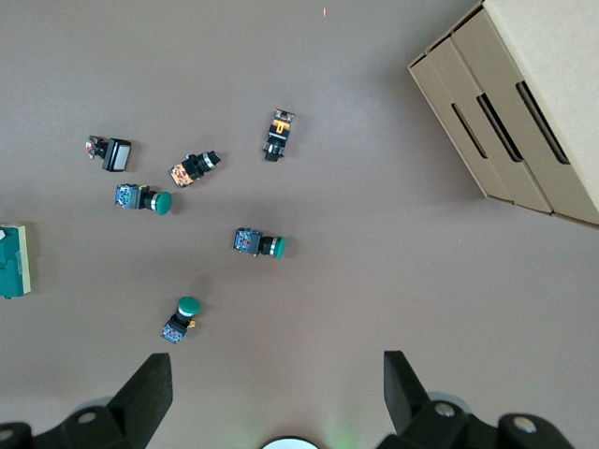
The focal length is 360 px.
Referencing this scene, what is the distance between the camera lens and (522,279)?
1.993ft

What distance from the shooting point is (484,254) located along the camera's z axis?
600 millimetres

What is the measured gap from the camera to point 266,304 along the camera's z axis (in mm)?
629

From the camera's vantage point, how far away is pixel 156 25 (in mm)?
538

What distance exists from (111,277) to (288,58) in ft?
1.54

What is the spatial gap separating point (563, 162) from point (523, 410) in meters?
0.54

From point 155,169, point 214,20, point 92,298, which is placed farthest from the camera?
point 92,298

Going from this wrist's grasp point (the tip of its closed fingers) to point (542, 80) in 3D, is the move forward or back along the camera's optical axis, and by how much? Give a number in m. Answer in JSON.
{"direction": "forward", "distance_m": 0.143}

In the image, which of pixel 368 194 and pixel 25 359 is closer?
pixel 368 194

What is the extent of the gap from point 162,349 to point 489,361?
0.59m

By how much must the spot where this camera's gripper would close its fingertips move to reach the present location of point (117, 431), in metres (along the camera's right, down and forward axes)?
(-0.038, -0.005, -0.068)

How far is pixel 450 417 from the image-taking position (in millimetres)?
100

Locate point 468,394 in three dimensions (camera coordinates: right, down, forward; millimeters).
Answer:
(305, 308, 656)

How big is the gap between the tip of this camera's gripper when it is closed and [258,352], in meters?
0.52

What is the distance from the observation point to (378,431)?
2.225 feet

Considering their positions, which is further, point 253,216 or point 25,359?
point 25,359

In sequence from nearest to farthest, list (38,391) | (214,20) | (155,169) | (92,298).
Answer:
(214,20), (155,169), (92,298), (38,391)

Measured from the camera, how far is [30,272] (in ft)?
2.05

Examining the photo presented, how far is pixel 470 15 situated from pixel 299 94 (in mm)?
277

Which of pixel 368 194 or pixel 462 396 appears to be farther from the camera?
pixel 462 396

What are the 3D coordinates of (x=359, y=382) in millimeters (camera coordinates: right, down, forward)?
(106, 285, 657)

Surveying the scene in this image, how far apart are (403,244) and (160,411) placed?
1.696 ft

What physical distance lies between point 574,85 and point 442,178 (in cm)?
27.2

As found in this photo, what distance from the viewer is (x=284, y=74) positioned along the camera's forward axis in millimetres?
548

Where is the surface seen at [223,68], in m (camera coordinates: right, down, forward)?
(-0.120, -0.239, 0.548)

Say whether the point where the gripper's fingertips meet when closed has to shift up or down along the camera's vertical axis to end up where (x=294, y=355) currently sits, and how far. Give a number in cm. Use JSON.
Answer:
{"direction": "down", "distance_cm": 17.4}

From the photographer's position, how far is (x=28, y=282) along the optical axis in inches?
24.52
